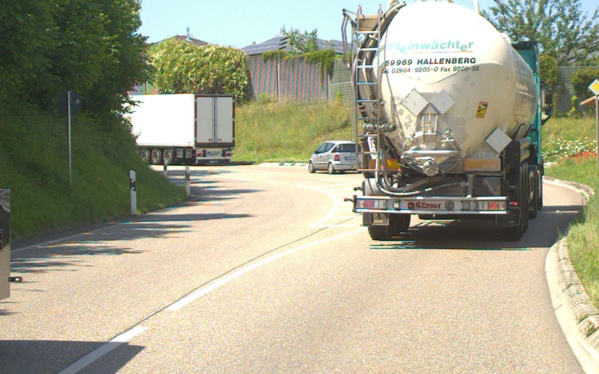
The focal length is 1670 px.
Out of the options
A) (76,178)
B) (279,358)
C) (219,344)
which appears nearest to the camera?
(279,358)

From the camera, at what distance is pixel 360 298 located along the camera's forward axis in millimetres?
16844

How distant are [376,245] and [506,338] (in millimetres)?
13249

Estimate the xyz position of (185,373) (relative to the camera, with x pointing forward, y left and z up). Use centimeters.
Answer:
(1115, 76, -124)

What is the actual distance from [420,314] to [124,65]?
110 feet

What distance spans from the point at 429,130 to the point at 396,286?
669 centimetres

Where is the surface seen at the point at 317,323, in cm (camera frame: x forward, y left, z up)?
(1446, -16, -118)

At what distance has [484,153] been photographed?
25104mm

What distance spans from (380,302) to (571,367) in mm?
5065

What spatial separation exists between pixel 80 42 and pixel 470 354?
111 ft

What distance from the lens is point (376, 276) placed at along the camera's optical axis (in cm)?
2004

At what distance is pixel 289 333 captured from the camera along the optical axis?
44.4 ft

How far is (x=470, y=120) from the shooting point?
2455 cm

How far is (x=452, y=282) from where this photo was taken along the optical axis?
62.3 feet

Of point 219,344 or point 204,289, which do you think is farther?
point 204,289

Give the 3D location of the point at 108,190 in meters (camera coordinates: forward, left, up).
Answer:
(39.83, 4.58, -0.09)

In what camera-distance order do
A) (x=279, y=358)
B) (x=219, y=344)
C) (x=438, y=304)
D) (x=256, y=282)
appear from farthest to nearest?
(x=256, y=282)
(x=438, y=304)
(x=219, y=344)
(x=279, y=358)

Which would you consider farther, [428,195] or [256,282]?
[428,195]

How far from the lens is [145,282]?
18.7m

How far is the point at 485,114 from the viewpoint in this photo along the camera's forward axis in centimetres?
2458

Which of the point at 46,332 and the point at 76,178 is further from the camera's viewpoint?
the point at 76,178

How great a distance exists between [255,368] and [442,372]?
1266 millimetres

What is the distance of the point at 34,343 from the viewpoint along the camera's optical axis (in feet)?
41.8
